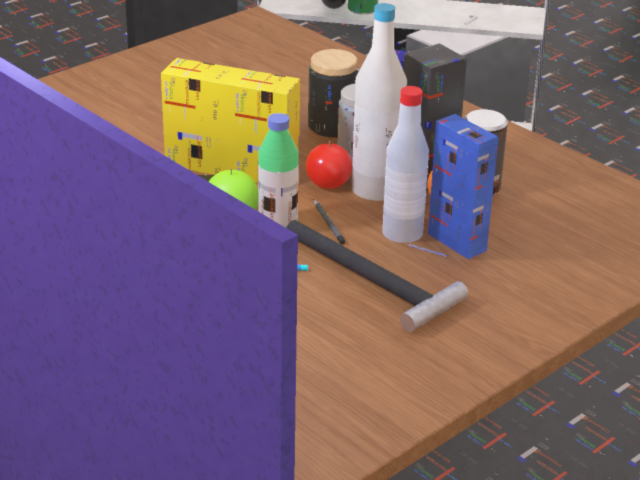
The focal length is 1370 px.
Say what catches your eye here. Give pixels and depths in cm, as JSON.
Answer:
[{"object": "bottle", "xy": [406, 172], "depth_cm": 193.9}]

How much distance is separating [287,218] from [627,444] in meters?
1.319

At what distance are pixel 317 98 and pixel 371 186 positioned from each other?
0.225 metres

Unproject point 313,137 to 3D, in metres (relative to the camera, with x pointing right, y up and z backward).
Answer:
(-0.011, 0.170, -2.271)

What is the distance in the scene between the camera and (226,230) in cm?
134.8

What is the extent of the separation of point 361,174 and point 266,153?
200mm

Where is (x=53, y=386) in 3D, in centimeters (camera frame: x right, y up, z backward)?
(-34.8, -19.1, -179.0)

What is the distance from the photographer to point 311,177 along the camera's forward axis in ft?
6.916

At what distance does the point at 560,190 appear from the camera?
214.0cm

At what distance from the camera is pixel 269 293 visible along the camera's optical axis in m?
1.332

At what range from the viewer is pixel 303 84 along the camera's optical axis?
8.003ft

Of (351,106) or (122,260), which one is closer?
(122,260)

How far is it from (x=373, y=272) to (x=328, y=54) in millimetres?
498

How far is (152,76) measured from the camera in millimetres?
2454

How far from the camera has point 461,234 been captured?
1.960 meters

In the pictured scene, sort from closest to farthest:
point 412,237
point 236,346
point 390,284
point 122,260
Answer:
point 236,346 → point 122,260 → point 390,284 → point 412,237

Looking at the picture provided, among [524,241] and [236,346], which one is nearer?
[236,346]

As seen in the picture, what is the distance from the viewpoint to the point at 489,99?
149.16 inches
